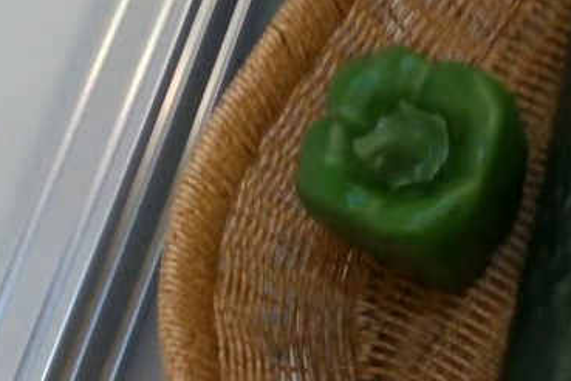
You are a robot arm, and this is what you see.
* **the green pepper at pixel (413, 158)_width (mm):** 74
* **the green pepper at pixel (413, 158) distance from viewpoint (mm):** 299
